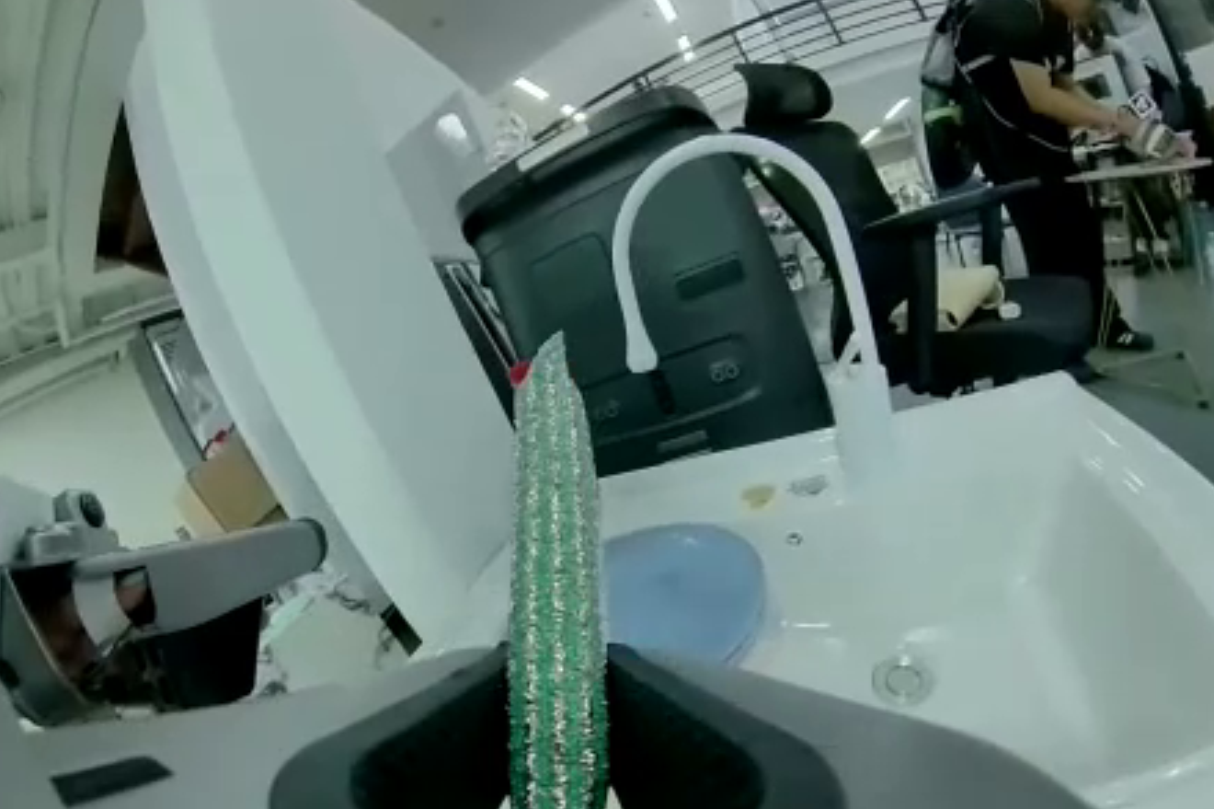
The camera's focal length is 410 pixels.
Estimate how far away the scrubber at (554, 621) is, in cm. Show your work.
Actual size ≈ 2.2 cm
Endpoints: (509, 622), (602, 620)
Apparent size = √((602 − 509)² + (622 − 620)²) = 93 px
Depth = focal length × actual size / apparent size = 410 × 2.2 / 93 = 9.7 cm
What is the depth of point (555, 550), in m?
0.101
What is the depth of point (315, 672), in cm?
58.4
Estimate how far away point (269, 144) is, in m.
0.401
